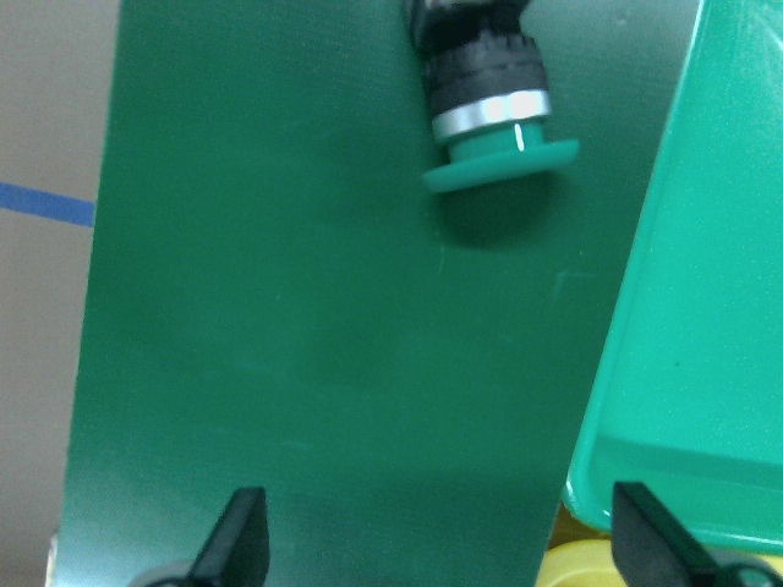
tool tip to the green tray seen at <683, 418>, distance please Answer: about 14.3cm
